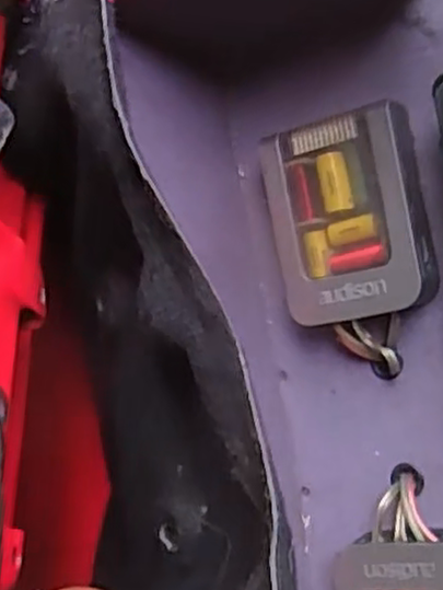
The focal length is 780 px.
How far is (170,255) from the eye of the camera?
0.297m

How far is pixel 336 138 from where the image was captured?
18.36 inches

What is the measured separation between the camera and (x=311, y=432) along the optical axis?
0.518 m

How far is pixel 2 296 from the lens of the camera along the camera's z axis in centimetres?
34.9

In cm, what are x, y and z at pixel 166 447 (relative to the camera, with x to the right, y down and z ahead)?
(-2.5, 7.3, 38.3)

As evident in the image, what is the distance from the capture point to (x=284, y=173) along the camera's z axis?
48.9 centimetres

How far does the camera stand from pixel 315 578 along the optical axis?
525mm

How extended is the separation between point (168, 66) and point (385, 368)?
0.232 metres

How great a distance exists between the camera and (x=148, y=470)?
15.35 inches

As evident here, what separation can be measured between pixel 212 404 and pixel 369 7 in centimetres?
31.4

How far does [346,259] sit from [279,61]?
0.151m

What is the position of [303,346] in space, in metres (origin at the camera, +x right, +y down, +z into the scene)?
(0.056, 0.034, 0.519)

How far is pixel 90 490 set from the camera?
655 millimetres

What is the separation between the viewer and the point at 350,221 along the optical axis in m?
0.471

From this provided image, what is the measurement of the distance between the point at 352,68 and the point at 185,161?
0.125 meters

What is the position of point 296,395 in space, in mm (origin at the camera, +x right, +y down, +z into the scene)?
(52, 68, 524)
